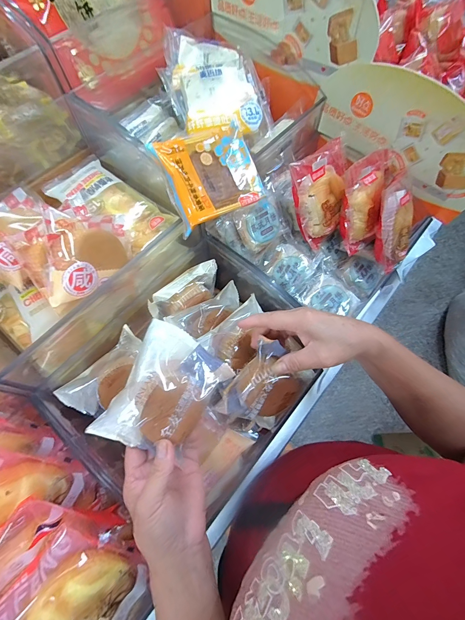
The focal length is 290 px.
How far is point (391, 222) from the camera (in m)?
0.406
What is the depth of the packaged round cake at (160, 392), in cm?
30.5
